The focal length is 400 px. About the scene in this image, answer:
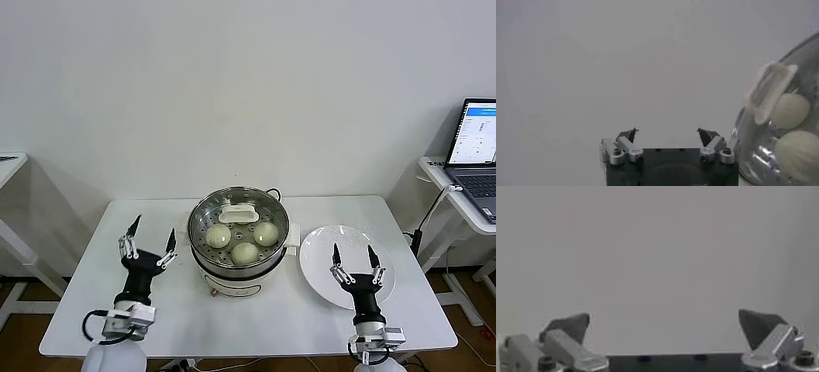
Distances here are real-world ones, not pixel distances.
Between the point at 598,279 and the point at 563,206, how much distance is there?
12.4 centimetres

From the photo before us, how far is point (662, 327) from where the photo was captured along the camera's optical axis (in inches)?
24.93

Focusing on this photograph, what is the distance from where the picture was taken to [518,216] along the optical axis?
1.987 ft

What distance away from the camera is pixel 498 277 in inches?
24.12

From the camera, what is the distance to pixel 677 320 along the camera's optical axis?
0.633 metres

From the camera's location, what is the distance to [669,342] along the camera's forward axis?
25.19 inches

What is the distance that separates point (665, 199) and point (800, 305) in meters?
0.269

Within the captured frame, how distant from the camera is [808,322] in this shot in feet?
2.088

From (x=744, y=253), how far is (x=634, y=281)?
6.94 inches

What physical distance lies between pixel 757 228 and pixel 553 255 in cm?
32.1

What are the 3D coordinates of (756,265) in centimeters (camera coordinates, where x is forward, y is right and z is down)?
(62.4, 15.4, -2.2)

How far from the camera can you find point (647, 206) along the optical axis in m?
0.608

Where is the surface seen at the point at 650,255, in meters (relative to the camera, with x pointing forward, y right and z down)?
(0.617, -0.011, -0.038)

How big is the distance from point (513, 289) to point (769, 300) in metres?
0.400

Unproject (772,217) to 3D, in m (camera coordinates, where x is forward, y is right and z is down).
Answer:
(0.618, 0.182, -0.097)

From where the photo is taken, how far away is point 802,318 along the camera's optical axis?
0.635 meters

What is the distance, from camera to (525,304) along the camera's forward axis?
623 mm

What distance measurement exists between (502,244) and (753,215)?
0.394 meters
